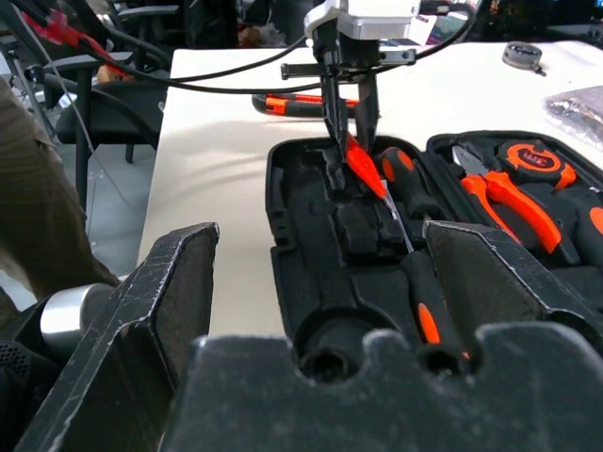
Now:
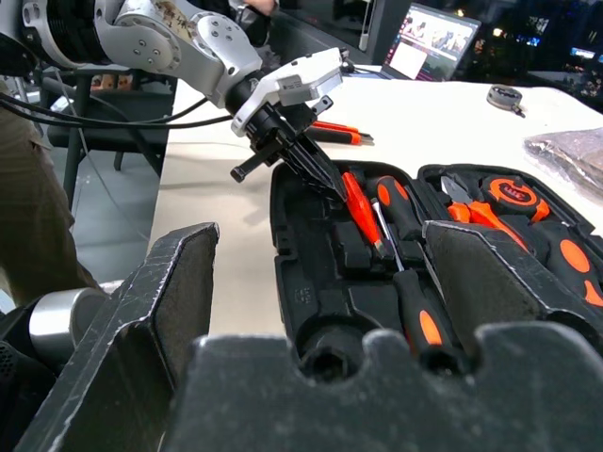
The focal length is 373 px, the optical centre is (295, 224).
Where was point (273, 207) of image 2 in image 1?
[269, 193]
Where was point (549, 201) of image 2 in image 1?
[575, 166]
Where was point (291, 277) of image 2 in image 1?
[289, 269]
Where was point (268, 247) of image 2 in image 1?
[267, 235]
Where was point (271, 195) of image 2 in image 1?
[267, 180]
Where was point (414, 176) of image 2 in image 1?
[422, 148]
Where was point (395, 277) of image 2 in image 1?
[404, 261]
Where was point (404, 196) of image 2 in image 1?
[412, 170]
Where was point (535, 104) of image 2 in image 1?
[557, 61]
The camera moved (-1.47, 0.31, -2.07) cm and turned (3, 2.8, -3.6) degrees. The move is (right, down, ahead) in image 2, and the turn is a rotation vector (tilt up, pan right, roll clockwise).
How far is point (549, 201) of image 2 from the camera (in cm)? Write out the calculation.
In image 1: (575, 166)
Lens distortion: small
Without the rotation = (575, 166) rotated by (-3, -2.8, 3.6) degrees = (548, 204)
Disparity in y = 204 - 201 = 3 px, too small to triangulate
Estimated depth ≈ 37.6 cm
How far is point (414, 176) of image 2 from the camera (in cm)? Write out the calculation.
In image 1: (422, 148)
Lens distortion: small
Without the rotation = (422, 148) rotated by (-3, -2.8, 3.6) degrees = (405, 176)
Disparity in x = 405 - 414 = -9 px, too small to triangulate
Estimated depth ≈ 44.2 cm
